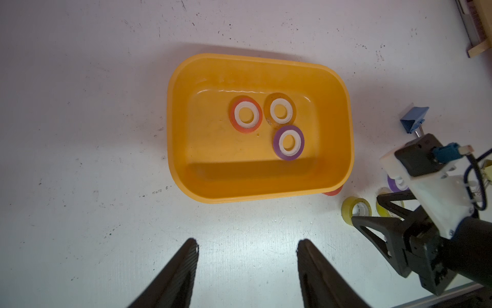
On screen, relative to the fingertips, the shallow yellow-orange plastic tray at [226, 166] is higher.
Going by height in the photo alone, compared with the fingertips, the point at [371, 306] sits lower.
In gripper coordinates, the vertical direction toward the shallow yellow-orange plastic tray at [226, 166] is down.
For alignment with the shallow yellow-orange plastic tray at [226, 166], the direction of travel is left.
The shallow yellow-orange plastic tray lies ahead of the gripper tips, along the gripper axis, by 164 millimeters.
